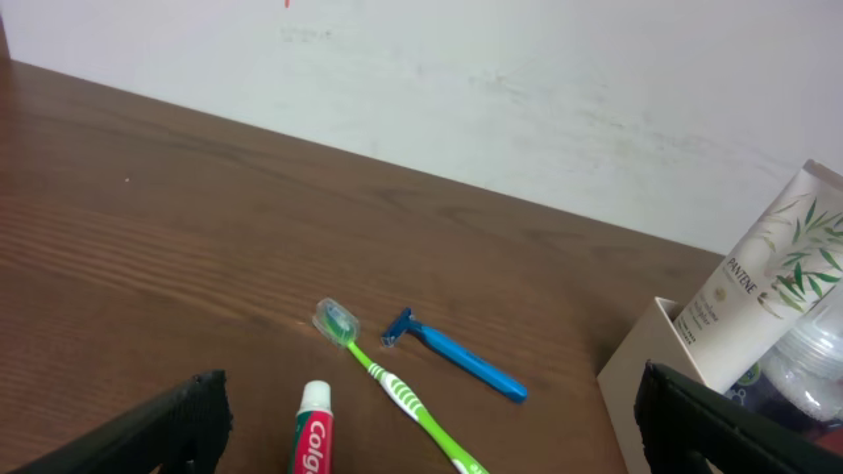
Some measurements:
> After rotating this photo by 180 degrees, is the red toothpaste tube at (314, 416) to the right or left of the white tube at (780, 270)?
right
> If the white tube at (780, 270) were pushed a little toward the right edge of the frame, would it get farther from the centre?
yes
